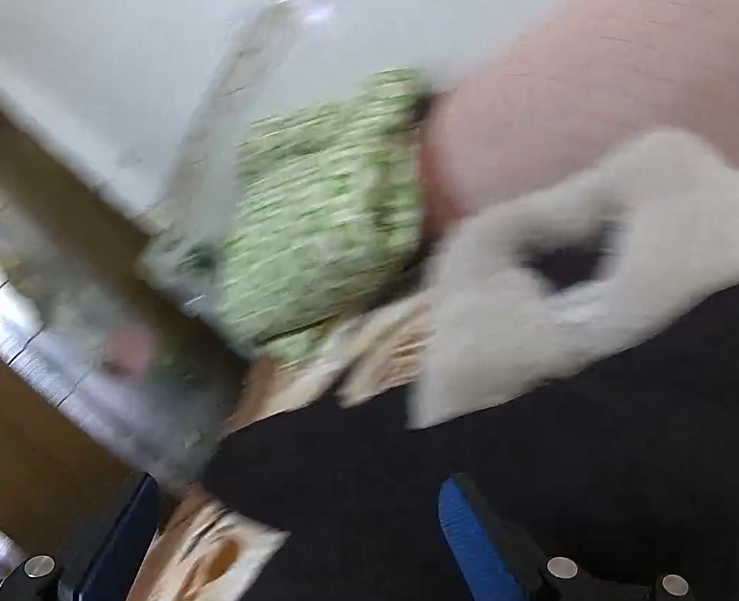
Q1. Is distance camera to pixel [444, 266] smaller than 20 centimetres? Write 1 for yes and 0 for no.
A1. 0

Q2. How far does pixel [453, 502] lie from the point of view of this shot?
A2. About 10.2 centimetres.

Q3. Is it more than 210 centimetres from the camera to pixel [118, 411]? Write 1 for yes and 0 for no.
A3. 0

Q4. Camera distance of pixel [138, 201]?
A4. About 123.1 centimetres.

Q5. the depth at pixel [332, 288]?
A5. About 65.6 centimetres.

Q6. Measure the straight-line distance from pixel [142, 389] to pixel [332, 288].
A6. About 78.7 centimetres.

Q7. Depth to pixel [140, 94], please.
A7. About 100.1 centimetres.

Q8. What's the camera's distance to pixel [142, 389]?
A8. About 110.6 centimetres.

